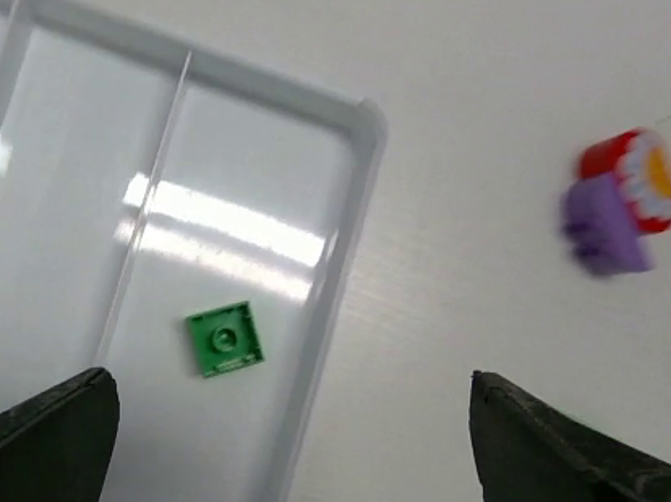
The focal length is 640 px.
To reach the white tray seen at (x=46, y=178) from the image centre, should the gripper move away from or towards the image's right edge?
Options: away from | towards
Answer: away from
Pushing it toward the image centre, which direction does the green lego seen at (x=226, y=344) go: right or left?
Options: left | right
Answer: right
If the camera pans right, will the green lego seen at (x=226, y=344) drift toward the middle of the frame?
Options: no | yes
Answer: no
